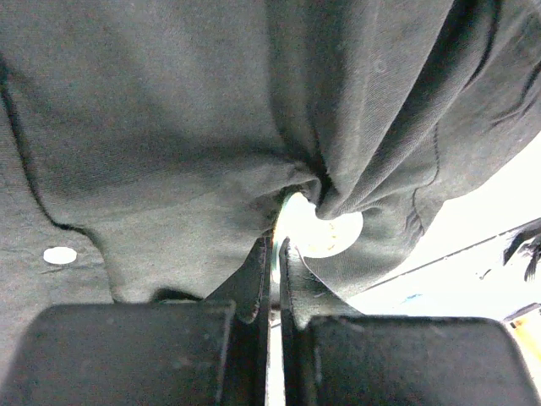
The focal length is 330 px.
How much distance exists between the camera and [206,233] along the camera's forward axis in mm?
158

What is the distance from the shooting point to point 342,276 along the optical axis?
0.21 meters

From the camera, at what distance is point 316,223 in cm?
16.9

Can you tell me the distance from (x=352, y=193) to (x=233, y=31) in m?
0.09

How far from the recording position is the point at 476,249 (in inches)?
12.20

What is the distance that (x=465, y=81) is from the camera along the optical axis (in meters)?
0.13

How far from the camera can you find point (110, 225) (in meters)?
0.14

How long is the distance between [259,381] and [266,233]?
0.365 feet

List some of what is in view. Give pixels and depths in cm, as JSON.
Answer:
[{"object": "brooch", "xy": [334, 233], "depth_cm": 17.9}, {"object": "cloth", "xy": [169, 127], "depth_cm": 11.0}]

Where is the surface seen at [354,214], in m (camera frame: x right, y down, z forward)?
(0.043, 0.006, 0.177)

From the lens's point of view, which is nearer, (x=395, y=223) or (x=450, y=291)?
(x=395, y=223)

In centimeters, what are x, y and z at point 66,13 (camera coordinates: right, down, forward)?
(-5.0, -4.6, 7.9)

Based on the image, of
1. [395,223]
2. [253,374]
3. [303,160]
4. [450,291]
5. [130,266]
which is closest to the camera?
[253,374]

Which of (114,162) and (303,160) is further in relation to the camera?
(303,160)

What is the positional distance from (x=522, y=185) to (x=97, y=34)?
28.2cm

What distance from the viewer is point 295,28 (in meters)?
0.10

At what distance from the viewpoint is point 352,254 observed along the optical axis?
20.0 cm

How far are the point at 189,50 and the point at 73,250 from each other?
9.7 cm
